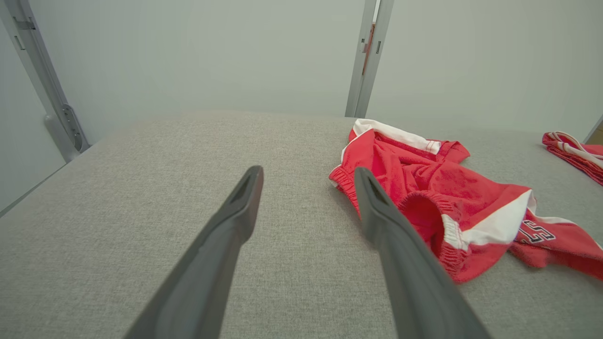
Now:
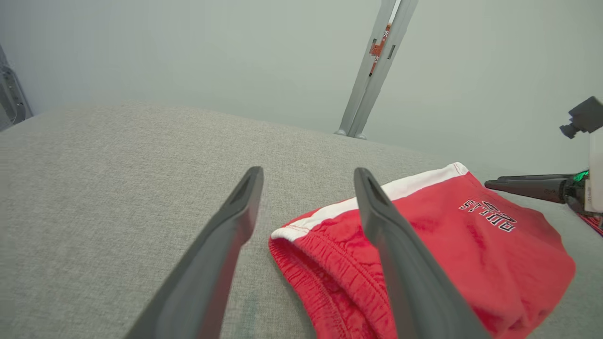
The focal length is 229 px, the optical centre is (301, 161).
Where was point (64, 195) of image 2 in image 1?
[173, 158]
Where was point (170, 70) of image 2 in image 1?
[199, 88]
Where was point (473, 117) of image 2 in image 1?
[460, 91]
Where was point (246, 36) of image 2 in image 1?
[258, 52]
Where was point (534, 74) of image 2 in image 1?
[507, 46]
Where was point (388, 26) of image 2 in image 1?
[373, 25]
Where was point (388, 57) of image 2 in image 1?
[376, 52]
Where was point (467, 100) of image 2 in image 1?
[451, 77]
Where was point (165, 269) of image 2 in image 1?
hidden
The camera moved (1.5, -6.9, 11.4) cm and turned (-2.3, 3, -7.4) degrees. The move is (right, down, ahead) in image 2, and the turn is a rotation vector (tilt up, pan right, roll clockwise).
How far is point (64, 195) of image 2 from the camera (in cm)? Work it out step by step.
Match in image 1: (173, 158)
Lens distortion: too large to triangulate
Depth by eye ≈ 18.7 cm
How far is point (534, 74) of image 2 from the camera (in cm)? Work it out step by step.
Match in image 1: (507, 46)
Lens distortion: too large to triangulate
Depth by eye ≈ 59.6 cm
